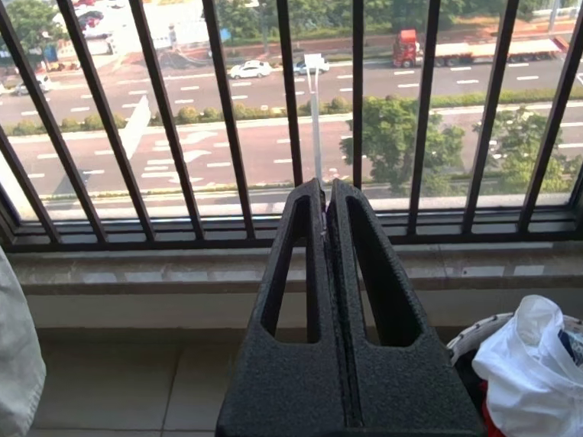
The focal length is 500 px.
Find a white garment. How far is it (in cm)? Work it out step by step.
Location: (546, 399)
Edge pixels: (502, 432), (582, 372)
Size in pixels = √((582 − 502)² + (432 − 372)²) = 100 px
True size ≈ 13.8 cm
Depth = focal length × true size / size in pixels = 500 × 13.8 / 100 = 69.0 cm
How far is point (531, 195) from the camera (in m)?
1.02
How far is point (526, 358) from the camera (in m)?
0.71
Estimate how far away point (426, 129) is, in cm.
93.5
